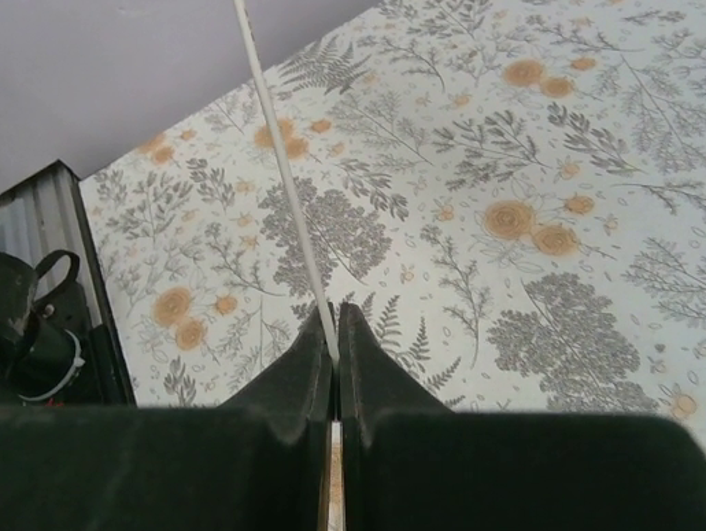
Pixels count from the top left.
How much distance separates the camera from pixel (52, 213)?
0.624 m
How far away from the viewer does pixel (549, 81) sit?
0.513 m
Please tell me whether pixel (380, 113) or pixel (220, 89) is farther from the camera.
pixel (220, 89)
